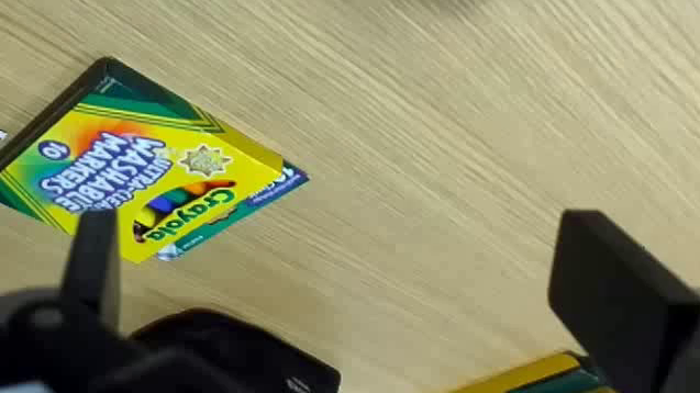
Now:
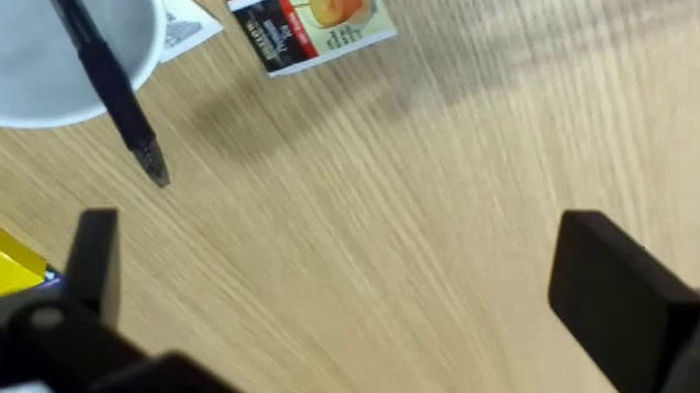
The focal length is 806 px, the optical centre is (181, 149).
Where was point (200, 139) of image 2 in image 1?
out of view
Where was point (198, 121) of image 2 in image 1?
out of view
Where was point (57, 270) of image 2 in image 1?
[296, 167]
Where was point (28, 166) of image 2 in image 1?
[240, 56]
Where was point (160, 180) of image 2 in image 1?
out of view
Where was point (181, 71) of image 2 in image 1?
out of view
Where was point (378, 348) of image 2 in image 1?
[674, 222]
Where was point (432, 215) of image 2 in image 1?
out of view
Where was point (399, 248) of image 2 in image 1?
[669, 91]
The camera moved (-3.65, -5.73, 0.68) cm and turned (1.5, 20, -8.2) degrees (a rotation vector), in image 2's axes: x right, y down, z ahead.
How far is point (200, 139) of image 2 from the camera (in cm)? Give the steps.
Same point in image 1: out of view, so can't triangulate
Depth by eye ~ 43.9 cm
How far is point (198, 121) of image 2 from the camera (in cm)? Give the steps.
Same point in image 1: out of view, so can't triangulate
Depth by eye ~ 42.7 cm
